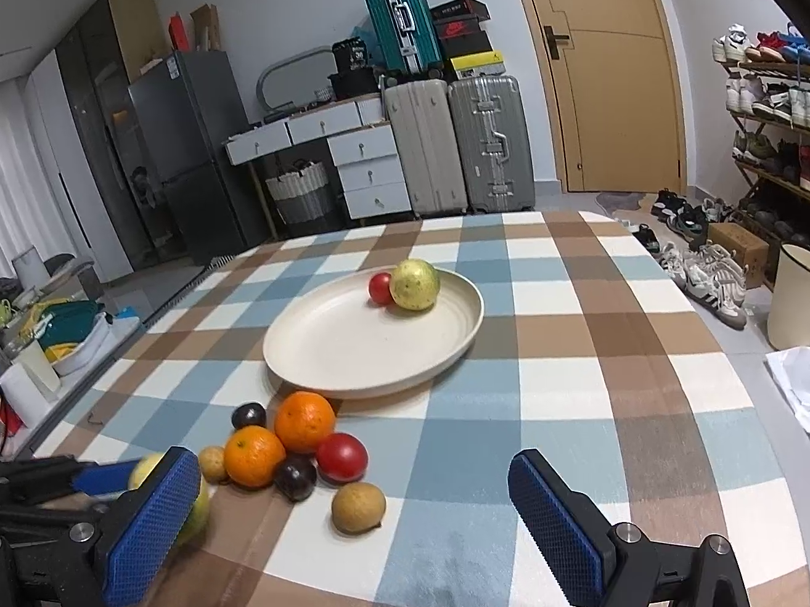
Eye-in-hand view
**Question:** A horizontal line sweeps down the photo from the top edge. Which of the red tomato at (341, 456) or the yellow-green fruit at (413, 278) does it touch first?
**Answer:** the yellow-green fruit

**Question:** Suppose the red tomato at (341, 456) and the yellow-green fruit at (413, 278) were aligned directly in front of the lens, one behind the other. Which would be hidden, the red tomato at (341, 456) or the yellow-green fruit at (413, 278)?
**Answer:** the yellow-green fruit

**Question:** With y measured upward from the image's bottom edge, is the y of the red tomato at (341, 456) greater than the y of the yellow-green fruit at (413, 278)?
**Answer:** no

